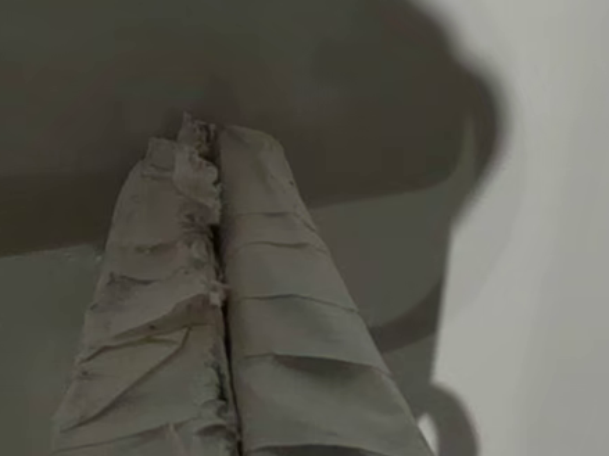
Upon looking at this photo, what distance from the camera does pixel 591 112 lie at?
18.5 cm

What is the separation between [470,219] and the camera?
0.179m

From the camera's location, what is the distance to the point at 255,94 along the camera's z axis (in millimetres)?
158

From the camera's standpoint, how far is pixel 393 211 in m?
0.174

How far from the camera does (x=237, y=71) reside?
0.507 ft

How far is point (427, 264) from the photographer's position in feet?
0.585
